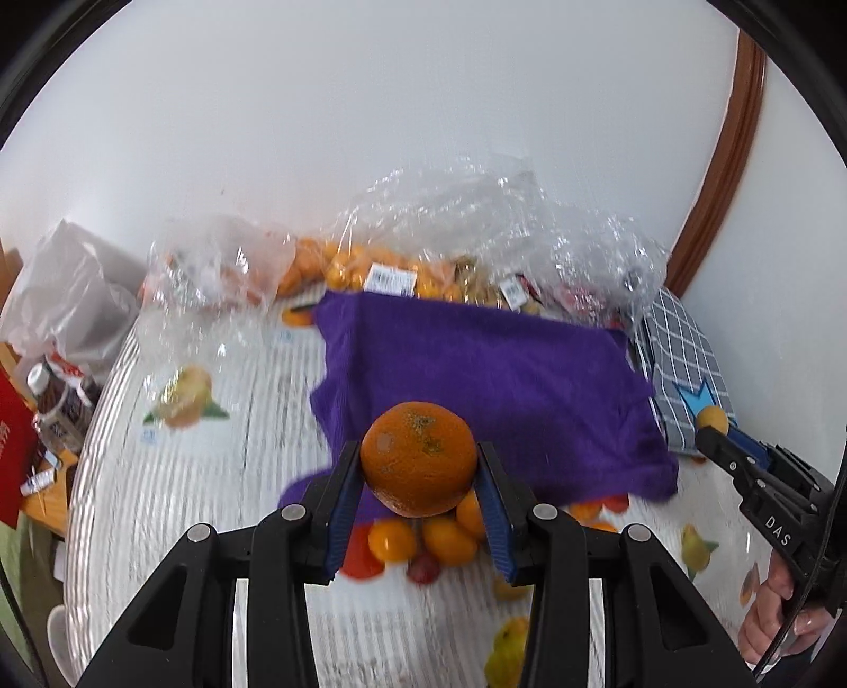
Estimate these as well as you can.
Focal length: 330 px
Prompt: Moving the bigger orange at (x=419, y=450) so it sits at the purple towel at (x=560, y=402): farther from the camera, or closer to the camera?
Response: farther

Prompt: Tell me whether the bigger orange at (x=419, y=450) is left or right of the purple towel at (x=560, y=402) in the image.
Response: left

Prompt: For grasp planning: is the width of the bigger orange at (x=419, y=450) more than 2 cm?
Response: Yes

